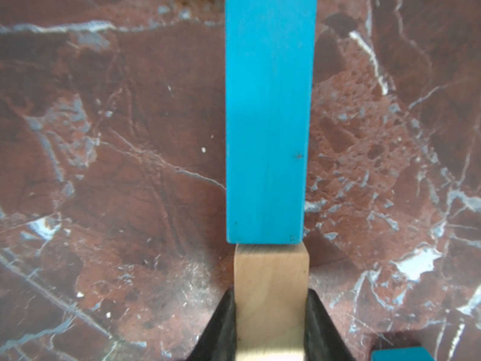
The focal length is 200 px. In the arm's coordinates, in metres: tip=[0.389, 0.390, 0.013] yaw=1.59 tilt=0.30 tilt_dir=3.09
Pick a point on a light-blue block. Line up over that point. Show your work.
Light-blue block: at (270, 29)
Where the gripper would land: (271, 296)
Offset right in the picture ≈ -0.001 m
Offset up in the picture ≈ 0.100 m
Picture right, in the arm's axes = (cos(yaw), sin(yaw)) = (cos(1.59), sin(1.59)) = (-0.019, 1.000)
Picture up, in the arm's axes = (-sin(yaw), cos(yaw)) = (-1.000, -0.019)
Move = offset right × picture right + offset up × picture up = -0.001 × (-0.019, 1.000) + 0.100 × (-1.000, -0.019) = (-0.100, -0.003) m
Target = tip + move = (0.389, 0.390) + (-0.100, -0.003) = (0.289, 0.387) m
Length of the move = √((-0.100)² + (-0.003)²) = 0.100 m
Lined up already (within 0.02 m)? 0.100 ≥ 0.02, so no
